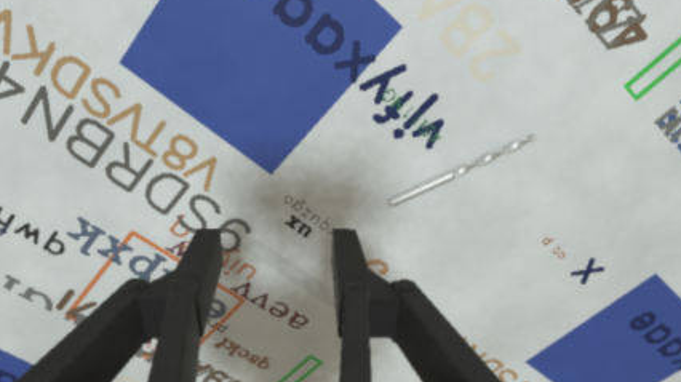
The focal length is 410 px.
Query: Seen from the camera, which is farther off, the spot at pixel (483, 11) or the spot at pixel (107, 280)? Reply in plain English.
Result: My answer is the spot at pixel (107, 280).
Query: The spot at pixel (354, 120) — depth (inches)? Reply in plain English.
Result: I'd say 8.2 inches.
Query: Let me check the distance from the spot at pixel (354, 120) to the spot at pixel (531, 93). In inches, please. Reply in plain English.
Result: Just about 3.5 inches.
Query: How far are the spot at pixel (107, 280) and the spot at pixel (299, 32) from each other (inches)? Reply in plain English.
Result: It's about 7.3 inches.
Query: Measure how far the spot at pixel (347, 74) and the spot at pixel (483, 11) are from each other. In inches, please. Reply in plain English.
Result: roughly 2.6 inches
